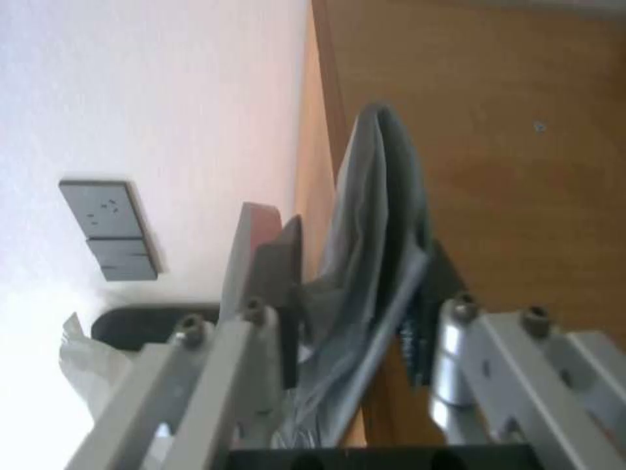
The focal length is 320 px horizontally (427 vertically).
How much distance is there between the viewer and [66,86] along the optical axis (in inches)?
13.80

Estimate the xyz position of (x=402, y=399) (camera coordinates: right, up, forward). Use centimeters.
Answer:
(3.5, -4.9, 12.5)

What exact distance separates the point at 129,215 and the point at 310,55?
33.7 centimetres

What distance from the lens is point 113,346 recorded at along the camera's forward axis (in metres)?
0.612

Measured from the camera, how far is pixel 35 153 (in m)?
0.394

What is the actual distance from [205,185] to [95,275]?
264mm

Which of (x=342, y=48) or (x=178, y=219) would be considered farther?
(x=178, y=219)

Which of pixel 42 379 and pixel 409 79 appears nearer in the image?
pixel 409 79

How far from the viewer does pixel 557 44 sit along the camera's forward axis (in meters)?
0.311

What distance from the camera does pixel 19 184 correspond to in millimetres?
419

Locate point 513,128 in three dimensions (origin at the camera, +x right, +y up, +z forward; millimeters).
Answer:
(145, 57, 229)

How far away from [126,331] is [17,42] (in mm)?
413

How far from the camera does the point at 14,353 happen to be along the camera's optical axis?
66.0cm

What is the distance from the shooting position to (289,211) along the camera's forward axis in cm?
49.4

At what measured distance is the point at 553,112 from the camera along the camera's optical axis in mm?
247

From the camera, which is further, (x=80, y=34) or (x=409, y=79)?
(x=80, y=34)

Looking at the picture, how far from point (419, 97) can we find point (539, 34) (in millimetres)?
187

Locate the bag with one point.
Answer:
(378,215)
